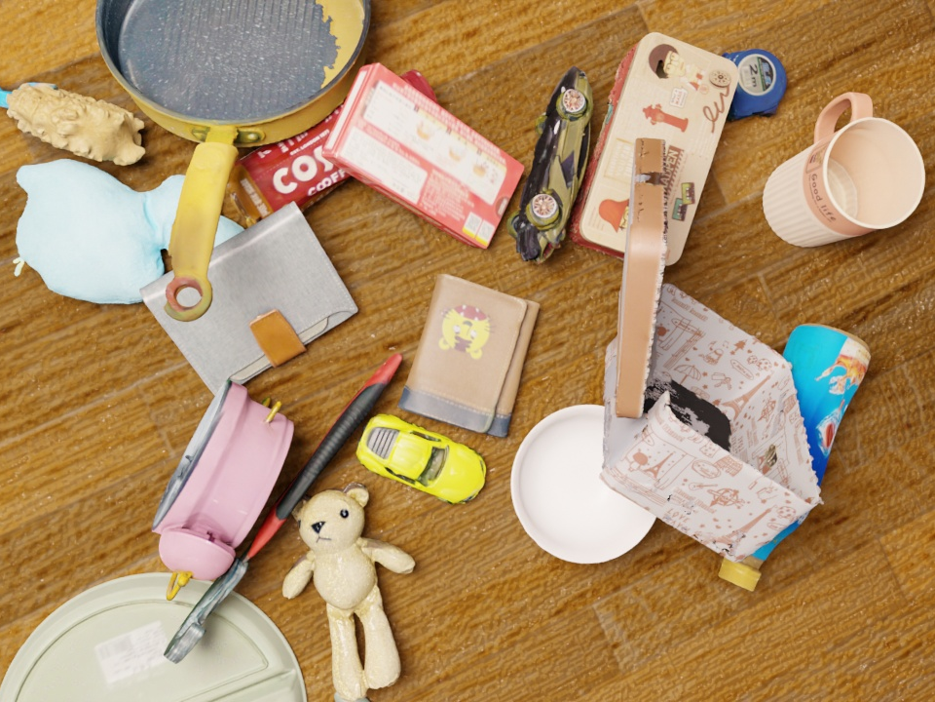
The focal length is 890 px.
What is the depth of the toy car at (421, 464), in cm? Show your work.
Opposite edges: (361, 434), (484, 484)
Actual span ≈ 10.4 cm
Apparent span = √((484 - 361)² + (484 - 434)²) = 133 px
Depth = focal length × actual span / apparent span = 890 × 10.4 / 133 = 69.6 cm
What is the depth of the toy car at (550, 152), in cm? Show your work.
Opposite edges: (581, 70), (525, 261)
Actual span ≈ 15.7 cm
Apparent span = √((581 - 525)² + (261 - 70)²) = 199 px
Depth = focal length × actual span / apparent span = 890 × 15.7 / 199 = 70.2 cm
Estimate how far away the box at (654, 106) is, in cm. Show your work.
Opposite edges: (687, 45), (618, 257)
Actual span ≈ 18.0 cm
Apparent span = √((687 - 618)² + (257 - 45)²) = 223 px
Depth = focal length × actual span / apparent span = 890 × 18.0 / 223 = 71.8 cm
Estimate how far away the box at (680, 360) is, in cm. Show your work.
Opposite edges: (638, 142), (742, 561)
Actual span ≈ 30.3 cm
Apparent span = √((742 - 638)² + (561 - 142)²) = 432 px
Depth = focal length × actual span / apparent span = 890 × 30.3 / 432 = 62.4 cm
